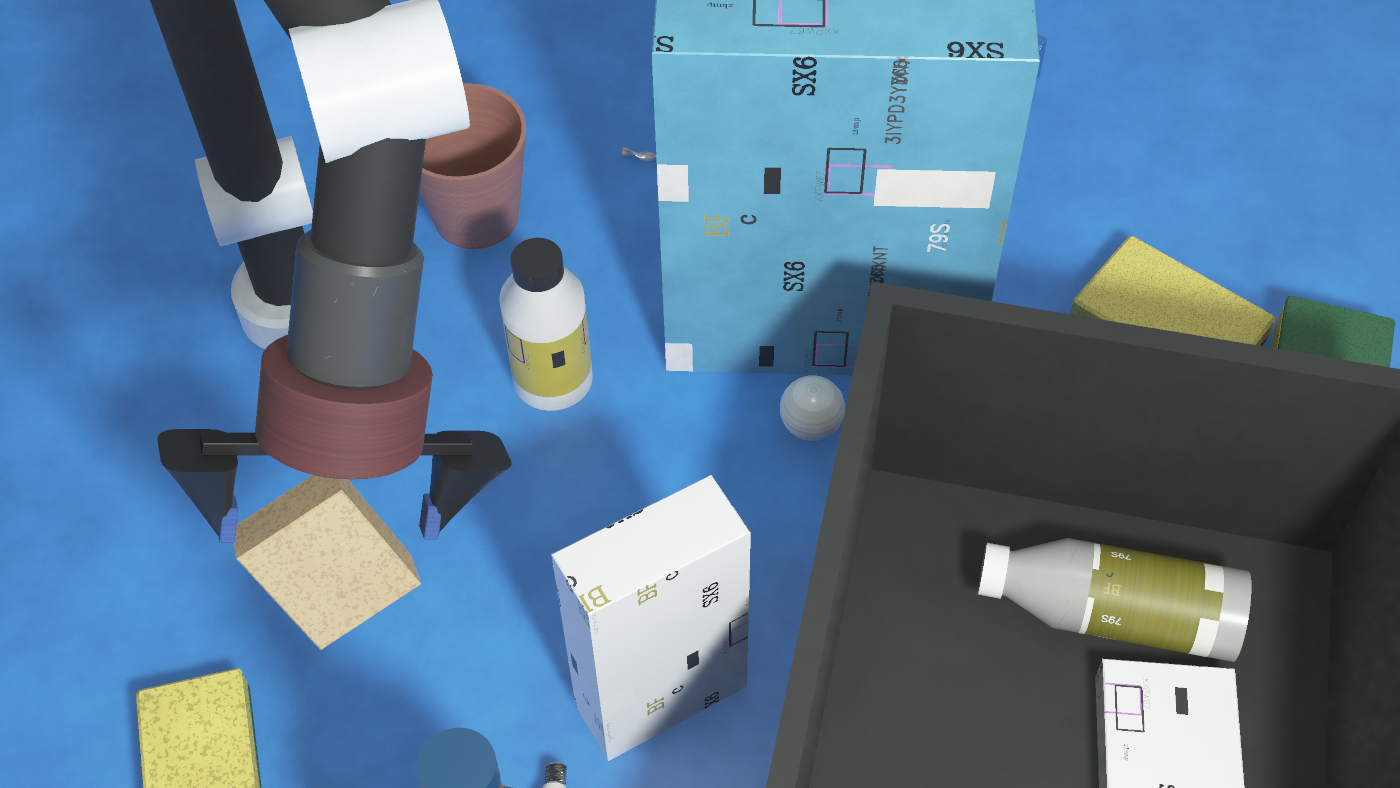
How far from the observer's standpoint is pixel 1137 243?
1181 millimetres

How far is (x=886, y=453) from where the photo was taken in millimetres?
1095

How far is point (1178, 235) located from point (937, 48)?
0.359m

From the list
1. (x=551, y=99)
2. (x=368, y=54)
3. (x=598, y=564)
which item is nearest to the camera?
(x=368, y=54)

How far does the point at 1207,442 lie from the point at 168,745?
59.3cm

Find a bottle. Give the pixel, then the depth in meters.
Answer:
[1125, 594], 1.009 meters

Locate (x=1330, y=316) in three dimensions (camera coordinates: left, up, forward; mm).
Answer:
(-391, 48, 1135)

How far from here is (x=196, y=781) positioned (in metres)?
0.983

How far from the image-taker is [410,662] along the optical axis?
1.047m

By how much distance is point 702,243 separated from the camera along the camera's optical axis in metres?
1.050

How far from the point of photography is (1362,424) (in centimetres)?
97.1

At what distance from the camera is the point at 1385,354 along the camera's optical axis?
111.8 cm

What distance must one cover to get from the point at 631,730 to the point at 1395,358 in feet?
1.785

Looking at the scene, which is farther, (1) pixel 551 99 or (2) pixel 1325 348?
(1) pixel 551 99

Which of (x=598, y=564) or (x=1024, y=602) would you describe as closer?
(x=598, y=564)

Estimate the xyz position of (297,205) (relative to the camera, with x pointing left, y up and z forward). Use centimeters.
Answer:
(23.5, 11.0, 107.1)

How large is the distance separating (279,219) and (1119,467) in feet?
1.670

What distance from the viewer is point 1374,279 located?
119.3 centimetres
